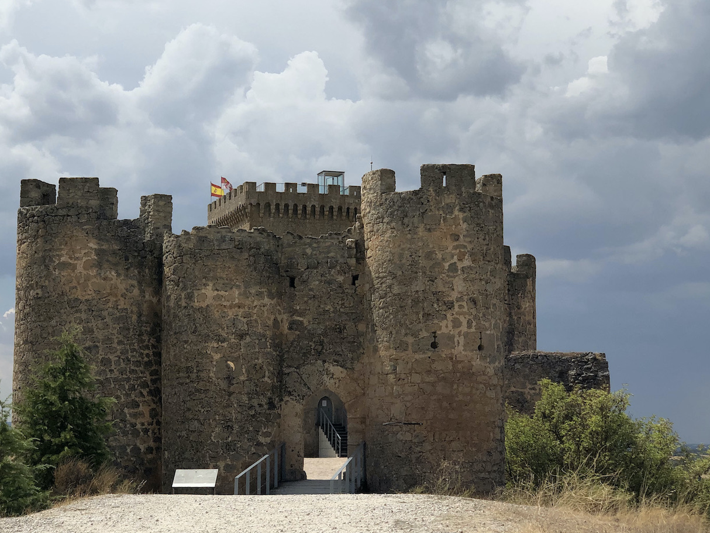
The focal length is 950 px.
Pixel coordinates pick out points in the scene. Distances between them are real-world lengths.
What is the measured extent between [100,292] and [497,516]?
11256 mm

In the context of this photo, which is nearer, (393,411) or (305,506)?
(305,506)

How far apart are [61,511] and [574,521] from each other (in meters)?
8.15

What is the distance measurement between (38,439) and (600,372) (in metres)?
14.4

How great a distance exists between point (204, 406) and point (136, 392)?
2.01 metres

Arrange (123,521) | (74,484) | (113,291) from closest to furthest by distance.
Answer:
1. (123,521)
2. (74,484)
3. (113,291)

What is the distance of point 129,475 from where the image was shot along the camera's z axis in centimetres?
2087

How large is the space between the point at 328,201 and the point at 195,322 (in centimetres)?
1919

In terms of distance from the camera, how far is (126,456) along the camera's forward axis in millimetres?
20990

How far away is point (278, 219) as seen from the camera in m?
38.7

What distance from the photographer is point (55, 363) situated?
19293 mm

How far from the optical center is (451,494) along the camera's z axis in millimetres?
19308

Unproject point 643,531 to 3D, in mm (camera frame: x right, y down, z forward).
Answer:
(3529, 3251, 11854)

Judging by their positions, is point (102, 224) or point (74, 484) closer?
point (74, 484)

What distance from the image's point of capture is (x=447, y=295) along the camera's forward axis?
20192mm

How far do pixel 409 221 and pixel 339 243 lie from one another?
197 cm

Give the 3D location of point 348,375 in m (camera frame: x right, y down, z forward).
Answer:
(-0.14, 2.45, 21.28)

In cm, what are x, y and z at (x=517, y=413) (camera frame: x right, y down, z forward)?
(430, 391, 2548)

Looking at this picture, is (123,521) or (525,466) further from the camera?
(525,466)

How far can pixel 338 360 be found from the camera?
21333 mm

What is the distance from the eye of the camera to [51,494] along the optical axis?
17.3m

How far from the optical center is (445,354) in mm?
20046

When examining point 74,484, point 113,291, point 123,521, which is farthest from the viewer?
point 113,291
